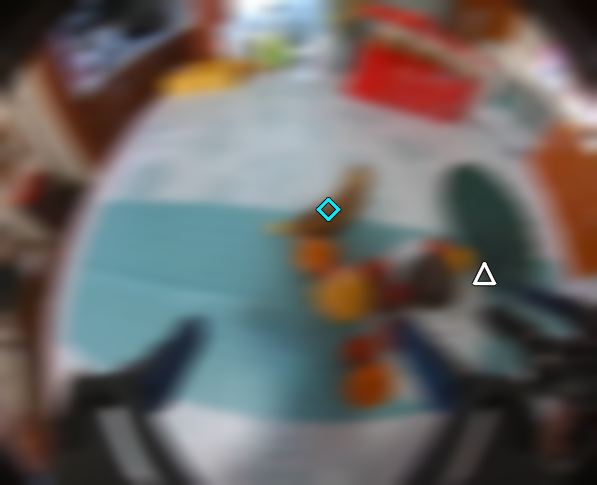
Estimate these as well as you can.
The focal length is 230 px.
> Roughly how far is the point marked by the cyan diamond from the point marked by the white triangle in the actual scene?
25.8 centimetres
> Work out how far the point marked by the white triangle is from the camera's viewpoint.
The depth is 25.6 centimetres.
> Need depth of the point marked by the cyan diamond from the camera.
Roughly 23.7 centimetres.
